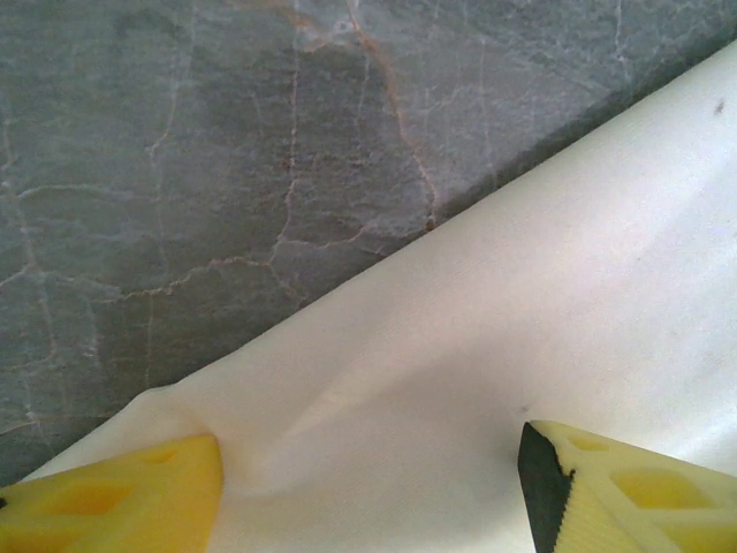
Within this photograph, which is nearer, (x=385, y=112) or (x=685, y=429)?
(x=385, y=112)

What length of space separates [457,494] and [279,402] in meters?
0.045

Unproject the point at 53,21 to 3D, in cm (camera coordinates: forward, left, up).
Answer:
(6.8, 4.7, 3.9)

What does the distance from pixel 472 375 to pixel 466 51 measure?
0.200 feet

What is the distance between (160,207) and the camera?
0.078 meters

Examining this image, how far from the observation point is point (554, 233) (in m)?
0.086

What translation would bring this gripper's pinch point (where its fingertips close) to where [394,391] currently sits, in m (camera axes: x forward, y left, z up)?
(-0.003, -0.005, 0.012)

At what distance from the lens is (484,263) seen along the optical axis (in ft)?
0.284

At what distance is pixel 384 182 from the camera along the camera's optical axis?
82mm

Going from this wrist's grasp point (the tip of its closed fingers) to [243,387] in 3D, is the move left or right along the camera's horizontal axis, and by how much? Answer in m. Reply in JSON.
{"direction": "left", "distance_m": 0.024}

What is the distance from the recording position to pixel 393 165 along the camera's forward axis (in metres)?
0.081

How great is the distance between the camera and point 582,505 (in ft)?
0.221

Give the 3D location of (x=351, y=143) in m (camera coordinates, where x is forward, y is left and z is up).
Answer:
(0.079, 0.002, 0.023)

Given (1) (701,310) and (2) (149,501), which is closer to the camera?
(2) (149,501)

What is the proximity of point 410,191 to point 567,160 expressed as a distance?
3.0cm

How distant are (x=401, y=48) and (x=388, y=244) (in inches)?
1.33

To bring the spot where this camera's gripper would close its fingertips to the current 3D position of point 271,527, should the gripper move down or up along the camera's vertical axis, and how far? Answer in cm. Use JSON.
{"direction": "down", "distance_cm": 1.8}

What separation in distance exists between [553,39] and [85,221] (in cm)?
8.7

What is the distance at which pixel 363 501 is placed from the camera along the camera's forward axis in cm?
9.6

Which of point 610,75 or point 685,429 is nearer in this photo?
point 610,75

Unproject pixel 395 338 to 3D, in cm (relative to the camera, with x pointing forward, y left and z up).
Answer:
(8.8, -0.6, -1.2)

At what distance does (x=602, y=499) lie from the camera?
0.204 ft

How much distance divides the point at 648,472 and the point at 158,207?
0.091 meters

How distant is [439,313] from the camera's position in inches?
3.46

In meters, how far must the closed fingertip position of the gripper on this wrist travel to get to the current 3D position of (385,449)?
0.004
